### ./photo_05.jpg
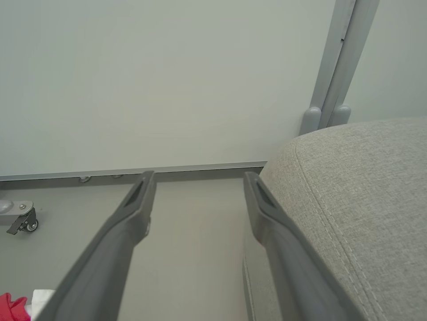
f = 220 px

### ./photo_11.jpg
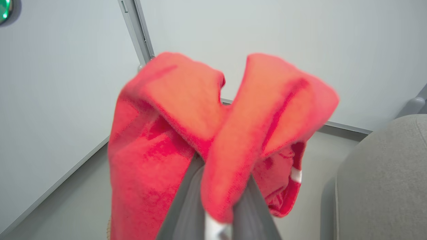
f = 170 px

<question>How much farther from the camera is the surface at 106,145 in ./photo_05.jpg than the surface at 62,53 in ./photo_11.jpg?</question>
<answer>13.2 cm</answer>
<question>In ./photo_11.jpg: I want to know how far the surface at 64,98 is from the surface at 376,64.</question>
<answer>Approx. 88.3 cm</answer>
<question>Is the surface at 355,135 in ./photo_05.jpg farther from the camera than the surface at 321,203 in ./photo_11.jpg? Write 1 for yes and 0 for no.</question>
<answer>0</answer>
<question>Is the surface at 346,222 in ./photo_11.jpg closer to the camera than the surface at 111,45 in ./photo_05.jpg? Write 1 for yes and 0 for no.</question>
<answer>1</answer>
